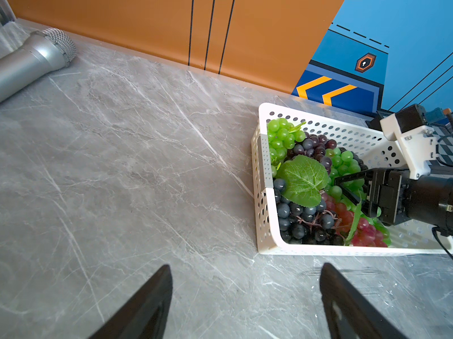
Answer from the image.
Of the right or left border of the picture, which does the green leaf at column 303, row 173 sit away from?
left

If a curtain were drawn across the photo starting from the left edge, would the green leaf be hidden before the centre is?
no

